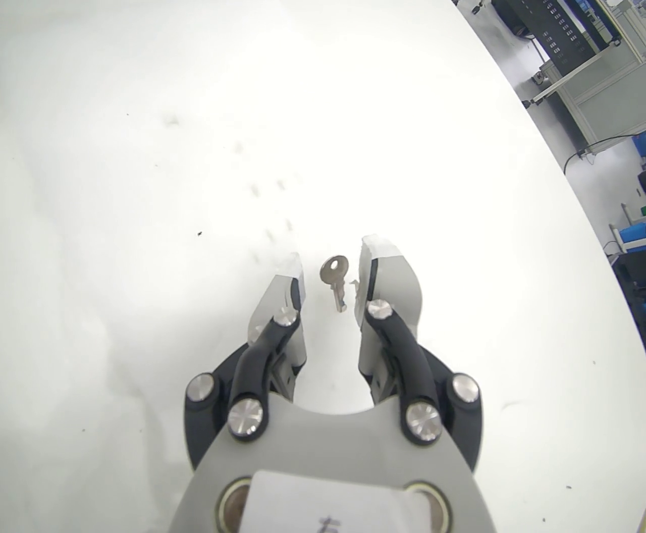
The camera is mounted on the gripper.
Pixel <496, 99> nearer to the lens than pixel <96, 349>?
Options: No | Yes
No
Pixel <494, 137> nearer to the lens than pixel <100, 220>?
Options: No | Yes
No
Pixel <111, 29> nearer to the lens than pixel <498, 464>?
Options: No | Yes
Yes
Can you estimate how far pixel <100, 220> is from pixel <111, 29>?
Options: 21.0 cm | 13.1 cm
13.1 cm
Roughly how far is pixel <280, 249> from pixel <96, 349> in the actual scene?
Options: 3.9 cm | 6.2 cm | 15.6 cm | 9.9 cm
9.9 cm
